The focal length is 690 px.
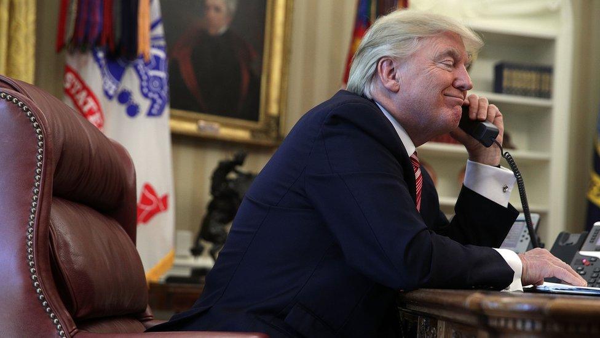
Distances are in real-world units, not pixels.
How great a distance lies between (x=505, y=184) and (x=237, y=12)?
10.4ft

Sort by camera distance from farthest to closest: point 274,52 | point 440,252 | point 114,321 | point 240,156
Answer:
point 274,52 → point 240,156 → point 114,321 → point 440,252

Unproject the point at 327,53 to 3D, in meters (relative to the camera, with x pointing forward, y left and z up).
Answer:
(4.98, -0.20, 0.83)

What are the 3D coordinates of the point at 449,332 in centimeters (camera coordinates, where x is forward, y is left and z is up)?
(112, -24, -27)

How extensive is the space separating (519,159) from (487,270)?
4011mm

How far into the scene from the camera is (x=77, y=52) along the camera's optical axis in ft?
12.8

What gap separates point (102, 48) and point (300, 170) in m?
2.71

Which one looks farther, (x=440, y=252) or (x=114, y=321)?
(x=114, y=321)

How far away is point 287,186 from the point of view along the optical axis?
1.56 meters

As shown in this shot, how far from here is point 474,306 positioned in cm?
95

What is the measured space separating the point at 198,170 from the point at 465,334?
11.9 ft

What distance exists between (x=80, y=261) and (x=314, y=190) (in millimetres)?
542

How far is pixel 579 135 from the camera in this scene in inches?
212

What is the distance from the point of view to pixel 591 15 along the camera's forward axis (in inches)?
216

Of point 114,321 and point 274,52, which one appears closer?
point 114,321

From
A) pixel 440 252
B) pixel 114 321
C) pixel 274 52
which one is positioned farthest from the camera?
pixel 274 52

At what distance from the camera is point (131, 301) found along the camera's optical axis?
70.4 inches

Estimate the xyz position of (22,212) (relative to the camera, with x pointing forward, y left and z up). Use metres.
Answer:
(1.36, 0.55, -0.09)

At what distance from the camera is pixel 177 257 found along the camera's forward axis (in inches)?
172

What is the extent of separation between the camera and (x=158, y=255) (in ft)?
13.1

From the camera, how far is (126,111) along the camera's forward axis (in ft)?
13.3

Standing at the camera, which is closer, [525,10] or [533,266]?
[533,266]

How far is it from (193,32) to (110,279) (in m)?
3.17
